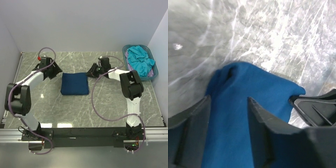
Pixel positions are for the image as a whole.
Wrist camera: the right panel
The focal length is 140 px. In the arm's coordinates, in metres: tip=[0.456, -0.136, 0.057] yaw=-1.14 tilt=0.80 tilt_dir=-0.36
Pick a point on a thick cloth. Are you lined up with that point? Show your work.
Thick cloth: pixel (238, 89)
Going straight down, the gripper lands at: (210, 87)
Gap right in the image ~ 0.039 m
Gap up in the image ~ -0.009 m
Image right, in the arm's axes = (cos(yaw), sin(yaw)) = (cos(-1.14), sin(-1.14)) = (0.418, -0.909)
Image up, in the arm's axes = (-sin(yaw), cos(yaw)) = (0.909, 0.418)
Move = gap right * image right + gap up * image up = 0.039 * (0.418, -0.909) + (-0.009) * (0.909, 0.418) = (0.008, -0.039) m
Target = tip + move = (0.456, -0.136) + (0.008, -0.039) = (0.464, -0.175) m
Length of the move = sqrt(0.008**2 + (-0.039)**2) = 0.040 m
Lined up (within 0.02 m)? 0.040 >= 0.02, so no
